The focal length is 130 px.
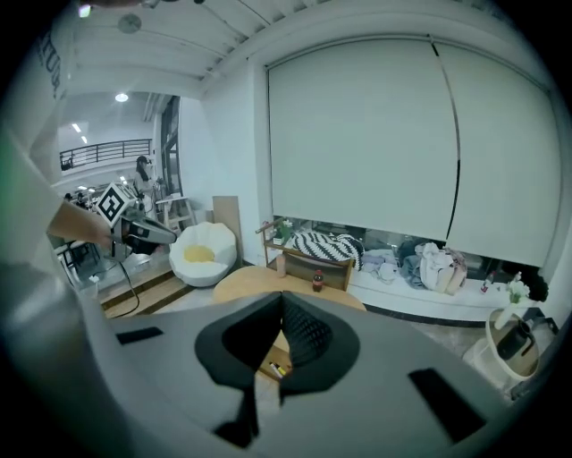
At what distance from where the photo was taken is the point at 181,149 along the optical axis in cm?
221.0

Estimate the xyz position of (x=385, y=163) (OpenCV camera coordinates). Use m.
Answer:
(0.786, -0.496, 0.851)

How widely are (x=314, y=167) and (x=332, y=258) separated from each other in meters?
0.843

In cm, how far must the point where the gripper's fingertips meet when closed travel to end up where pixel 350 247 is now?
80.6

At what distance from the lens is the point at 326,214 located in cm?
125.1

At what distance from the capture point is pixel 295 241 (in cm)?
95.1

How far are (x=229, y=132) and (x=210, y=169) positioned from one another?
0.644 meters

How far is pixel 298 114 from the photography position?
109.4 centimetres

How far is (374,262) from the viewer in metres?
1.063

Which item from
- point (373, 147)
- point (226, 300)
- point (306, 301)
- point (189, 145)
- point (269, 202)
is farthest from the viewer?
point (189, 145)

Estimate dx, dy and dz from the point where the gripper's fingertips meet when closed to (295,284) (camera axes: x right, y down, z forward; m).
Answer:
(0.085, 0.355, 0.821)

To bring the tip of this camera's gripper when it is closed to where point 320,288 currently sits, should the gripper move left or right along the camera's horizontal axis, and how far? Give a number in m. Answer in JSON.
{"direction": "right", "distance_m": 0.241}

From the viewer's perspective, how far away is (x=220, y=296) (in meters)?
0.800

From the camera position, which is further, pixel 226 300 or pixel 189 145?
pixel 189 145

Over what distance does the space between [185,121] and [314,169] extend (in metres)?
2.846

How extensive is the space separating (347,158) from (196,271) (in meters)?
1.875

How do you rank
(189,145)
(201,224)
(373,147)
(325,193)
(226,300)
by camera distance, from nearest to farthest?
1. (226,300)
2. (373,147)
3. (325,193)
4. (201,224)
5. (189,145)

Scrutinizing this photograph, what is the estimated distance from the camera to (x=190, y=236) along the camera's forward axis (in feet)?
5.420

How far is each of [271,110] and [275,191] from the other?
935mm

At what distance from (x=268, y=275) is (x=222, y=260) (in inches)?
31.11

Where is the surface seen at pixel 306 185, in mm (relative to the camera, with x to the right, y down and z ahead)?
(212, -406, 1284)

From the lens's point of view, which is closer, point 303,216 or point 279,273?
point 279,273

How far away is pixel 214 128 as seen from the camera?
1.498 meters

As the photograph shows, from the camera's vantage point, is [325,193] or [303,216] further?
[303,216]

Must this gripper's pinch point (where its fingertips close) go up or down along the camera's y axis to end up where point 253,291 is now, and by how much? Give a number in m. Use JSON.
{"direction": "down", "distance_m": 0.384}

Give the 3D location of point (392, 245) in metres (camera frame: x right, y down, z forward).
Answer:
(1.113, 0.190, 1.169)

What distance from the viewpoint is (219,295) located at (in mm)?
807
